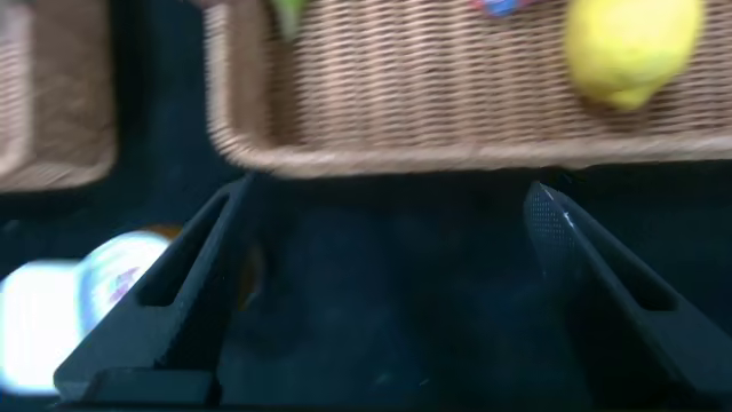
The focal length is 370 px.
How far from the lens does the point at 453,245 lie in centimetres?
25.2

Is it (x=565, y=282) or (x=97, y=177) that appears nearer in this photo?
(x=565, y=282)

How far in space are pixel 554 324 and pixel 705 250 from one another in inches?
4.24

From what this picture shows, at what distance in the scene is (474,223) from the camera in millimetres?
251

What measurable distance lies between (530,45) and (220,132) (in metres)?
0.206

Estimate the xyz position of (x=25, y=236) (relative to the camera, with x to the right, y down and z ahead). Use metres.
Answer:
(-0.253, 0.020, 0.276)

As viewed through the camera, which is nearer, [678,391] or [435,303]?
[678,391]

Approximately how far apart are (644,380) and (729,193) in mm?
251

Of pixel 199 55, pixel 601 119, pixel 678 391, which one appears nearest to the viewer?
pixel 678 391

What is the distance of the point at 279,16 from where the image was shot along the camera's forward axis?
0.826 ft

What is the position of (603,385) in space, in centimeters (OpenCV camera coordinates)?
(5.6, 4.1, 8.5)

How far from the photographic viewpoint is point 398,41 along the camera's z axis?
0.830 ft

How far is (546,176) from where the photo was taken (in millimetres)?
248

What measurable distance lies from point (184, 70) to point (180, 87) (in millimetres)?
13

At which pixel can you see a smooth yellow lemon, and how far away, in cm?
(634, 48), 19.0 cm

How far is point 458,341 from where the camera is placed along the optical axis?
0.251m

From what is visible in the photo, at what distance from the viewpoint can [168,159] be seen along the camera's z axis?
268 mm

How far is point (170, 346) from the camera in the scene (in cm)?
7.2
